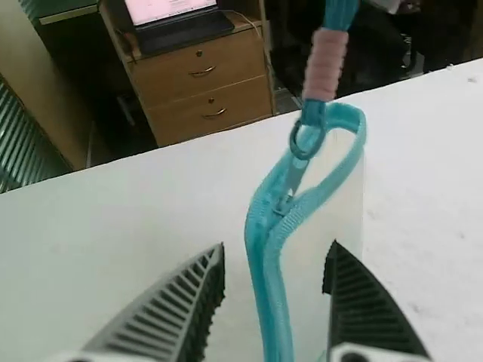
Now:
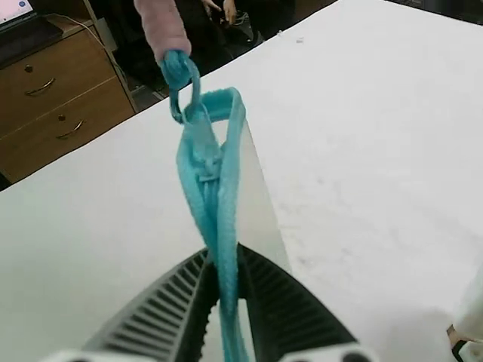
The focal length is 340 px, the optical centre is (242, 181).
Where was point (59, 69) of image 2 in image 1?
[222, 59]
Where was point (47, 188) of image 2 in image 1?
[192, 157]
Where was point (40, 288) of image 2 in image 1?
[167, 237]
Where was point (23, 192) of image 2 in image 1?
[174, 155]
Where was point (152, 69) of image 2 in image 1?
[297, 76]
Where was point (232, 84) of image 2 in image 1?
[383, 106]
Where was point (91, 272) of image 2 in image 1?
[209, 239]
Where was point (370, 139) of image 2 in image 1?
out of view
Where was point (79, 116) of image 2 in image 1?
[225, 103]
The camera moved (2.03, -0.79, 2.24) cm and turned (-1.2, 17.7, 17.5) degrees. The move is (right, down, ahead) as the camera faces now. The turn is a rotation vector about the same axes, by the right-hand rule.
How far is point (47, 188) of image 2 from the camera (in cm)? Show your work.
Match in image 1: (192, 157)
Lens distortion: small
Corrected for the turn = (192, 157) rotated by (1.2, -17.7, -17.5) degrees = (70, 182)
Shift in x = 70 - 47 = 23 px
Pixels from centre = 70 - 242 = -172 px
Depth = (focal length * move right - pixels from centre * move ahead) / shift = (340 * 2.03 - (-172) * 2.24) / 23 = (690.2 - (-385.28)) / 23 = 1075.48 / 23 = 46.8 cm
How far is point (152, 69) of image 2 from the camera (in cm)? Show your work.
Match in image 1: (297, 76)
Lens distortion: small
Corrected for the turn = (297, 76) rotated by (1.2, -17.7, -17.5) degrees = (157, 71)
Shift in x = 157 - 152 = 5 px, too small to triangulate
Estimated depth: about 210.4 cm
